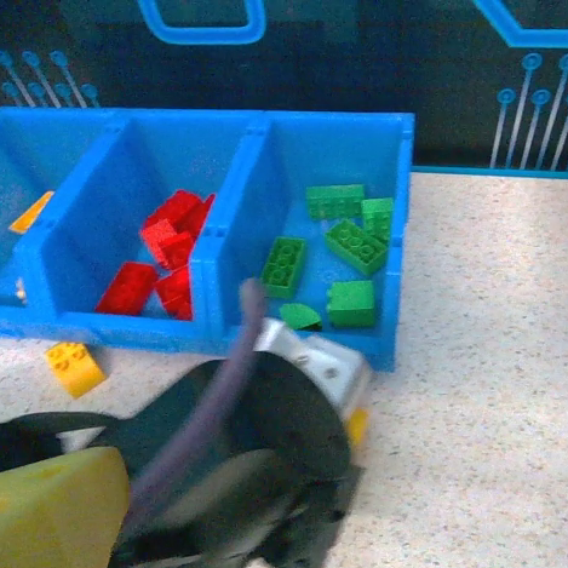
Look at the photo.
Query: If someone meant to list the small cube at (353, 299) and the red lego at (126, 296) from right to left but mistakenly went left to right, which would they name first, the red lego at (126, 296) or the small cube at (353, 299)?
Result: the red lego
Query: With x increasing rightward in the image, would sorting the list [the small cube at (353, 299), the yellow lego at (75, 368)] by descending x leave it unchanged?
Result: yes
